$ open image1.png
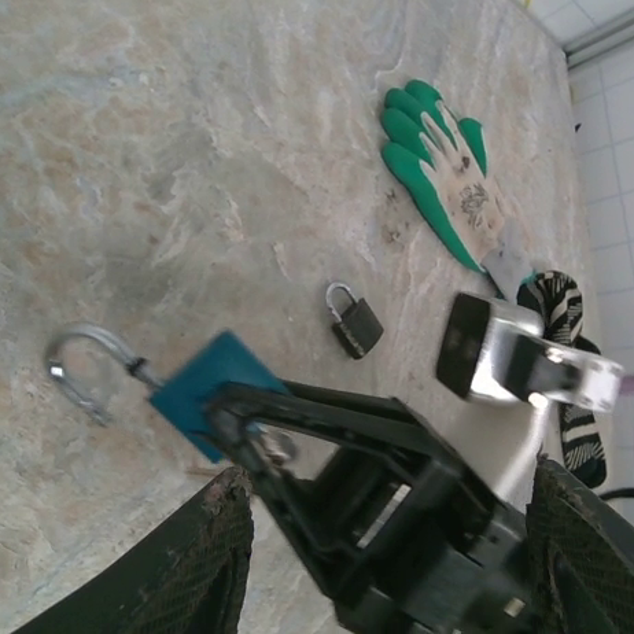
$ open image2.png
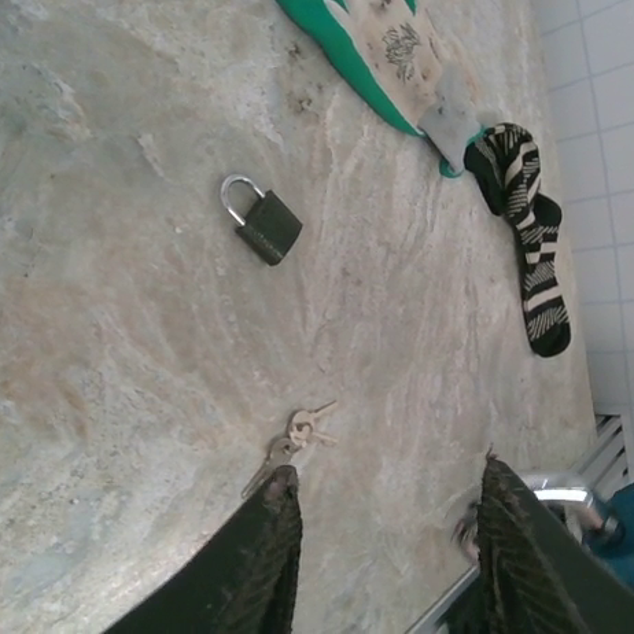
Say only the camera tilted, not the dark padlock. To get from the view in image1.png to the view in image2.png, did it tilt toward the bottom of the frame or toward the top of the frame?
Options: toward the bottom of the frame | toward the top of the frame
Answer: toward the bottom of the frame
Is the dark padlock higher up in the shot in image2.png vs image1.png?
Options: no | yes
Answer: yes
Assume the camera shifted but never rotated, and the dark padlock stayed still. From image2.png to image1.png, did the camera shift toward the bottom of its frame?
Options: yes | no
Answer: no
